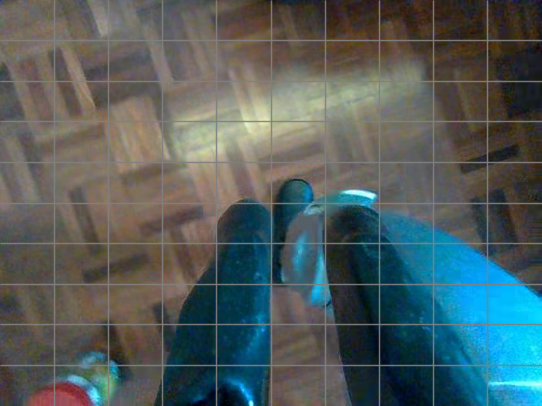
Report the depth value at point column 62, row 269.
0.630 m.
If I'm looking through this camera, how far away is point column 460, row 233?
0.665 m.
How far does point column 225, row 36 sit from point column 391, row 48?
0.313 m.
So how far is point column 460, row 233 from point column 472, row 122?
0.220 m.
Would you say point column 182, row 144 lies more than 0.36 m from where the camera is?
Yes.
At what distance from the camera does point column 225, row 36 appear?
0.623 m.
